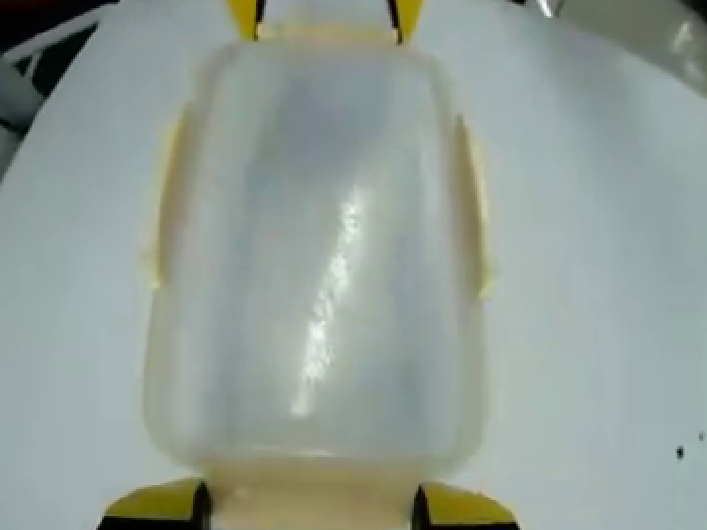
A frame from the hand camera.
**Tell me how far into the scene pixel (75, 83) sits, measured from the camera. Measure in meters.**
0.300m

**What's the z-distance of pixel (564, 341) from the camera, in meters?**
0.253m

**Checking: how far is pixel (457, 475) from my camera right now, in meters?**
0.212m

**Find the distance between pixel (623, 367) and the camera. Measure in meters.**
0.251m

**Using depth, how far is pixel (24, 235) from pixel (497, 217), in meters?**
0.343m

